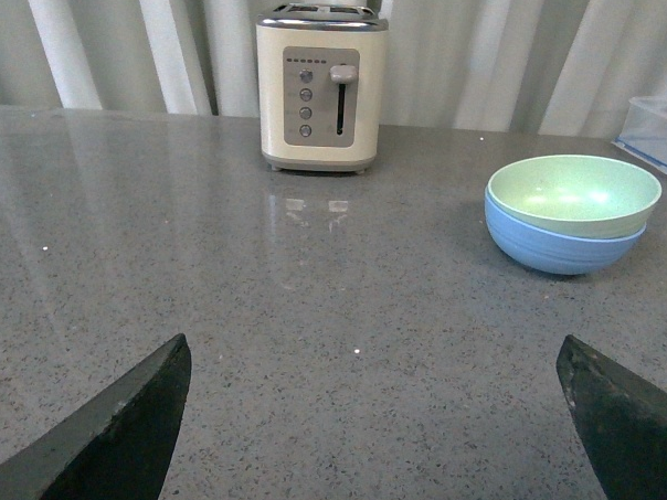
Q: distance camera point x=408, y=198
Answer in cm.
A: 53.4 cm, roughly.
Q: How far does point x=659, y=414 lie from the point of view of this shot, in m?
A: Looks like 0.074 m.
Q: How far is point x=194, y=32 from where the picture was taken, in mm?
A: It's 739 mm away.
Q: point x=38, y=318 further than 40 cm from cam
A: no
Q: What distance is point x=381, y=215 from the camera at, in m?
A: I'd estimate 0.492 m.
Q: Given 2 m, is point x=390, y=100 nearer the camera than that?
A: yes
